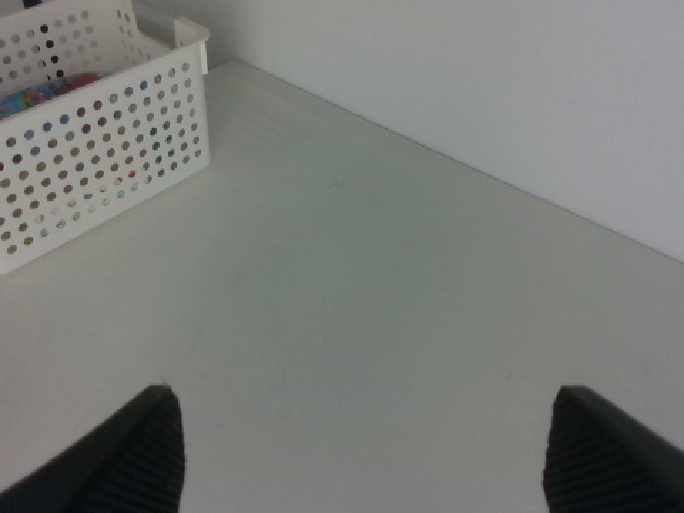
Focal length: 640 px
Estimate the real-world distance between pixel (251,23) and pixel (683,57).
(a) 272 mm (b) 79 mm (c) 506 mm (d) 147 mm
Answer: (c) 506 mm
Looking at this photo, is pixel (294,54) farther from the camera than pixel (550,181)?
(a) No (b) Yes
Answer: (b) Yes
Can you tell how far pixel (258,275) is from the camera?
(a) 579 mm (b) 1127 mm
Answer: (a) 579 mm
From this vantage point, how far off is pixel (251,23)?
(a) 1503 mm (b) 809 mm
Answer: (b) 809 mm
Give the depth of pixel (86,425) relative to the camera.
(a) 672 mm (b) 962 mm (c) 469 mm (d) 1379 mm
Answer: (c) 469 mm
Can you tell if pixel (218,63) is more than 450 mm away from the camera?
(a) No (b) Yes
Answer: (b) Yes
